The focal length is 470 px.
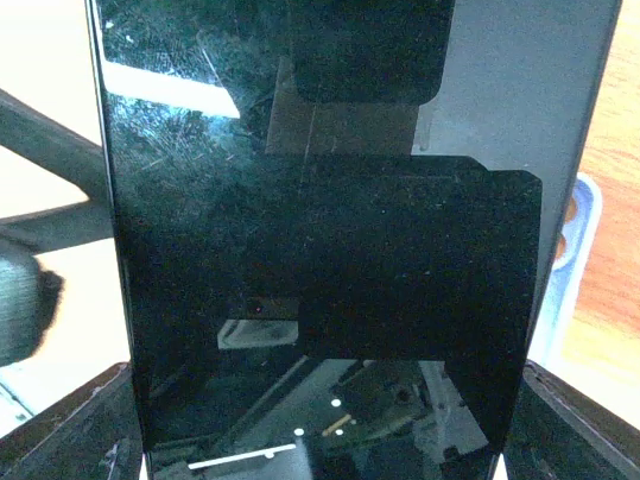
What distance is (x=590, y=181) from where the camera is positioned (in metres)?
0.20

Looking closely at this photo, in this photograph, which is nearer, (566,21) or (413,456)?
(566,21)

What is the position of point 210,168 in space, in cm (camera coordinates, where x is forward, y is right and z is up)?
(7.1, -1.7, 1.1)

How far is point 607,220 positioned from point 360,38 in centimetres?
18.7

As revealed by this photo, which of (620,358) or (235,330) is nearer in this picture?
(235,330)

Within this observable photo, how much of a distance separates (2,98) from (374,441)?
0.12 m

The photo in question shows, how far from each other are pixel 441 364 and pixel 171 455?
0.05 metres

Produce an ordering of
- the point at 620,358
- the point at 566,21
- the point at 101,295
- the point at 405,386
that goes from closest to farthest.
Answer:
the point at 566,21, the point at 405,386, the point at 620,358, the point at 101,295

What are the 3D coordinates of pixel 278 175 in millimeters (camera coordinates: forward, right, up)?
(72, -6, 10)

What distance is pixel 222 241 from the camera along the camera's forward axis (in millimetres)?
76

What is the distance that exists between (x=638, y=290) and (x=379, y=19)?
0.19 metres

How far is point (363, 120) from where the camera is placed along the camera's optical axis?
70mm

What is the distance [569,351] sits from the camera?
0.21 m

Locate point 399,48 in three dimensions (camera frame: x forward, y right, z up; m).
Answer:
(0.067, 0.012, 0.028)

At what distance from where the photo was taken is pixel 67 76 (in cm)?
32.3

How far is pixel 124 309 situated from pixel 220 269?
1.9 centimetres

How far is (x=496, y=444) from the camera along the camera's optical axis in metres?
0.09

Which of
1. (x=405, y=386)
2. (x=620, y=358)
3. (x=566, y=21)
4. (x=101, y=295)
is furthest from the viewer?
(x=101, y=295)

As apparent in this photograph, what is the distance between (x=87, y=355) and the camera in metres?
0.29

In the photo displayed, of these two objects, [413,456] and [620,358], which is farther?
[620,358]

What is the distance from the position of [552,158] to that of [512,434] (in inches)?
2.17

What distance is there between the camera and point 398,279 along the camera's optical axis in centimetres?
8.0

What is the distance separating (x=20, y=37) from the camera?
1.127 feet
